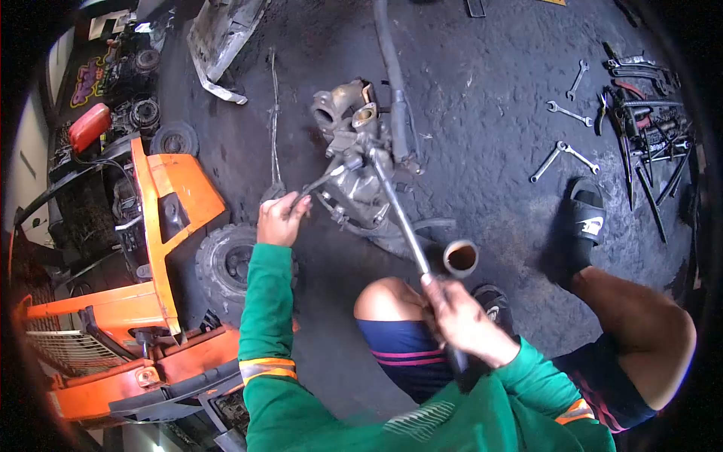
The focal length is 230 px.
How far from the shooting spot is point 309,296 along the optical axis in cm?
116.7

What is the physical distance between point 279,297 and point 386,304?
189 mm

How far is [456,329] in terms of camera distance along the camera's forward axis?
24.2 centimetres

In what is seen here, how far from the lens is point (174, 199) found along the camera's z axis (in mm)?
951

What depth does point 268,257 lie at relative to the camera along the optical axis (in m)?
0.39

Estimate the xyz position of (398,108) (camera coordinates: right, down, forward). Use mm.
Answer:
(65, -196, 346)

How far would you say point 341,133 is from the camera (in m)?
0.43

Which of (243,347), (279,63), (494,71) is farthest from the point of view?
(279,63)

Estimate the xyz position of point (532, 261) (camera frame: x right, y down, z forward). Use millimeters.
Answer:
(486, 96, 516)

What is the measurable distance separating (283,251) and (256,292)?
9.1cm

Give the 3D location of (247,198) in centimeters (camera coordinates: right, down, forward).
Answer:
(-61.7, -15.4, 117.0)

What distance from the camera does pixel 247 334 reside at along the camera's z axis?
0.34 metres

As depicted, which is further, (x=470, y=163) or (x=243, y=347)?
(x=470, y=163)

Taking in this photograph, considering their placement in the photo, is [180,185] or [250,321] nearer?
[250,321]

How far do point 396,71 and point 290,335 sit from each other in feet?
1.67

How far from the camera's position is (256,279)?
0.38m

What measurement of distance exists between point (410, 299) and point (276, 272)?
25.6 cm

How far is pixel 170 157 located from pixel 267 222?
1.29 metres

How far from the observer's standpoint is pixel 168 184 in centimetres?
101.5

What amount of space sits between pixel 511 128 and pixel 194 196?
138.6 centimetres

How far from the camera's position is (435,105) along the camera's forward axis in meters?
0.53

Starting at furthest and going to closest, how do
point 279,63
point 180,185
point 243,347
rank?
point 180,185 > point 279,63 > point 243,347
